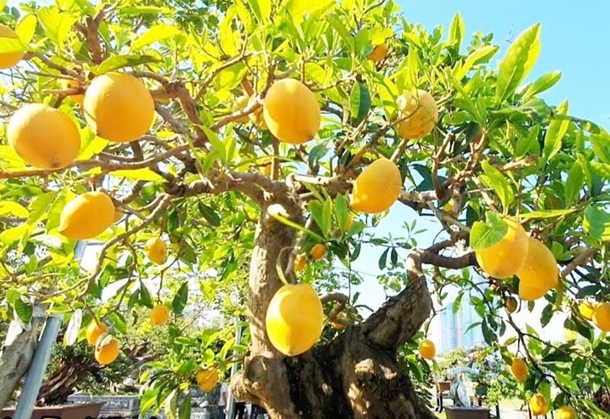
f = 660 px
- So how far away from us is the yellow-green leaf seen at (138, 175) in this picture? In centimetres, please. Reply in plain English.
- Measured from the camera, the yellow-green leaf seen at (138, 175) is 83.6 centimeters away.
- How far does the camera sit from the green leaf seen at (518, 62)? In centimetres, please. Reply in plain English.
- In camera coordinates, the green leaf seen at (518, 62) has a depth of 77.6 centimeters.
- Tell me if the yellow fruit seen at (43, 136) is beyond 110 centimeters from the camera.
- no
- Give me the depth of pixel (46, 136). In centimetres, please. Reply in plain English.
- The range from the camera to pixel (46, 136) is 67.1 centimeters.
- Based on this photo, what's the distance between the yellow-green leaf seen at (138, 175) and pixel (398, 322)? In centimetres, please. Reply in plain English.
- The segment joining the yellow-green leaf seen at (138, 175) and pixel (398, 322) has a length of 51.8 centimeters.
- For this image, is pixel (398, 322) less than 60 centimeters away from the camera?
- no
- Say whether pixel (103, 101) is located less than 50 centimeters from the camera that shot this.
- no
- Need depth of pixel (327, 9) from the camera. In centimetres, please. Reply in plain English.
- Looking through the camera, pixel (327, 9) is about 81.4 centimeters away.
